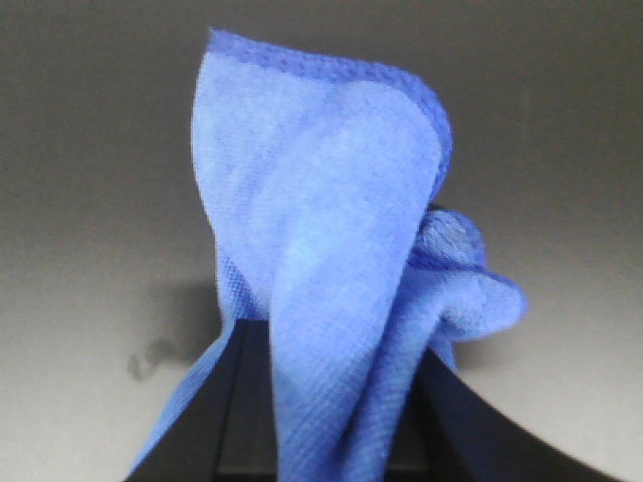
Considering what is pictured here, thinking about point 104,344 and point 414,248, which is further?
point 104,344

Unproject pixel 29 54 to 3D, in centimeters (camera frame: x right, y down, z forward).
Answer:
(-9.7, -5.7, 16.7)

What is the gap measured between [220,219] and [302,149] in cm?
3.3

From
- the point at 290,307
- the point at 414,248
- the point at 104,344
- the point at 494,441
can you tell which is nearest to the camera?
the point at 494,441

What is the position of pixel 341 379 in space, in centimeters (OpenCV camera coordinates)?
(0.4, 2.8, 9.0)

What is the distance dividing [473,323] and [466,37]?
0.100 metres

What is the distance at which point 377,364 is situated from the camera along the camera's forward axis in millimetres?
94

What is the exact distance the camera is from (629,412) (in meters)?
0.158

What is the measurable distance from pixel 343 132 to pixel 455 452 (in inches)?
2.79

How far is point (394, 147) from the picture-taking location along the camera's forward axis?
118mm

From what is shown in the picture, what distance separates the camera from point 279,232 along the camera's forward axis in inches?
4.55

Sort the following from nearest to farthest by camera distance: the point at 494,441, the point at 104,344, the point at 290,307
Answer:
the point at 494,441, the point at 290,307, the point at 104,344

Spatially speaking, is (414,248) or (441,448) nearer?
(441,448)

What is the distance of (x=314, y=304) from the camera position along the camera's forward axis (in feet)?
0.318

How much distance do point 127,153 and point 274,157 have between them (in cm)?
6.5

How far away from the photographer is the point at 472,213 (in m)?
0.164

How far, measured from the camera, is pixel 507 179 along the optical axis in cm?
16.6

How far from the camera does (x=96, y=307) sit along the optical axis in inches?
6.25

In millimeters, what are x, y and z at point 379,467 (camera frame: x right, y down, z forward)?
(9, 38, 78)

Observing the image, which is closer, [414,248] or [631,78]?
[414,248]

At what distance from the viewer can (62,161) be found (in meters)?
0.163

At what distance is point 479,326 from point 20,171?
5.87 inches

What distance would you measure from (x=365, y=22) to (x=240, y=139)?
2.76 inches
